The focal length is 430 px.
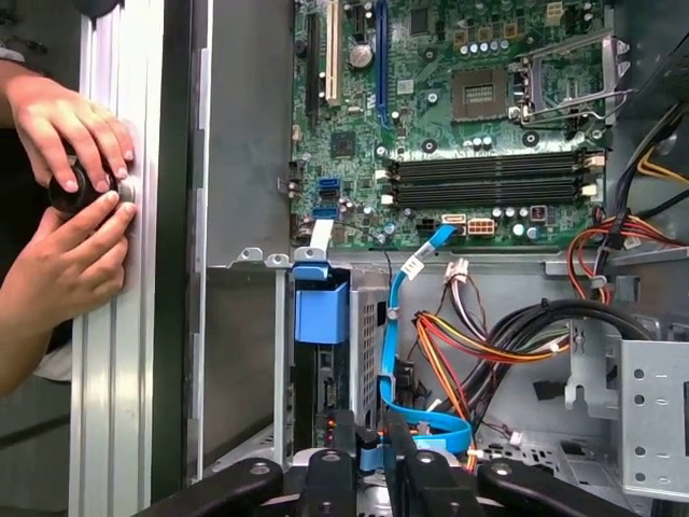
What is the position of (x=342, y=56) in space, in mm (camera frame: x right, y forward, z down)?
(-2, 362, -177)

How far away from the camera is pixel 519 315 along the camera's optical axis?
0.941 ft

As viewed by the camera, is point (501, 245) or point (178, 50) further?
point (501, 245)

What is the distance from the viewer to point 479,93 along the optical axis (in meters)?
0.33

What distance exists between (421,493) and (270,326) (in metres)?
0.27

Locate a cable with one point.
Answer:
[394, 291]

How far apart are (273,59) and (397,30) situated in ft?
0.35

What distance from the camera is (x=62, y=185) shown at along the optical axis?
1.324 ft

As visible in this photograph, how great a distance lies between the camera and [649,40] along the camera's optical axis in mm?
247

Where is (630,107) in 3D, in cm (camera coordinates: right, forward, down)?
(19.5, 28.7, -10.7)

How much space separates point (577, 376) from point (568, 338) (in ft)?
0.08

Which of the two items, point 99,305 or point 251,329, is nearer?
point 251,329

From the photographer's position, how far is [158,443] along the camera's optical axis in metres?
0.22

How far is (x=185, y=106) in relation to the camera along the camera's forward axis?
222 millimetres

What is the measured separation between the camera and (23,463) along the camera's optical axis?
1339 millimetres

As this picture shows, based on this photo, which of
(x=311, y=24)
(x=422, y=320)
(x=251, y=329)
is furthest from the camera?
(x=311, y=24)

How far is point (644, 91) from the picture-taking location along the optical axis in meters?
0.26

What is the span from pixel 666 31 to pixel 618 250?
4.84 inches
